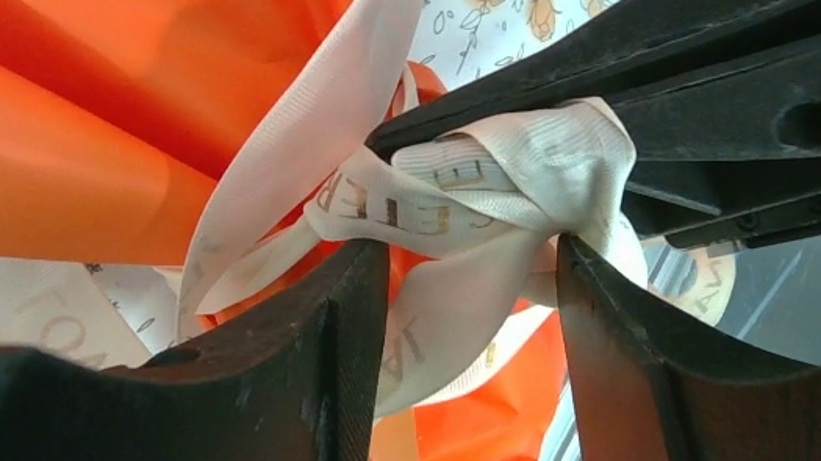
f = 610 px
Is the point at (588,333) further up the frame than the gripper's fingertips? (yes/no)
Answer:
no
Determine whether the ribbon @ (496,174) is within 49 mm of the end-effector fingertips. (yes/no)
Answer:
yes
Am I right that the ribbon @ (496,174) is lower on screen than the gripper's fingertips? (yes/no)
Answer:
no
